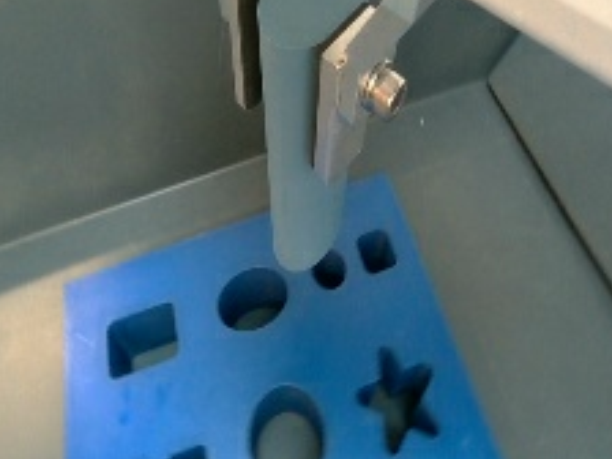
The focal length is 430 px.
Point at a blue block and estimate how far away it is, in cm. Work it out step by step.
Location: (184, 359)
Opposite edges: (66, 367), (463, 367)
Size in pixels = 463 − 66 = 397 px
Physical size ≈ 23.4 cm
Distance from the camera = focal length × physical size ÷ size in pixels = 430 × 23.4 ÷ 397 = 25.3 cm
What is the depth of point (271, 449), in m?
0.270
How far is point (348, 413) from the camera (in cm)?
23.7
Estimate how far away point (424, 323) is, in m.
0.257
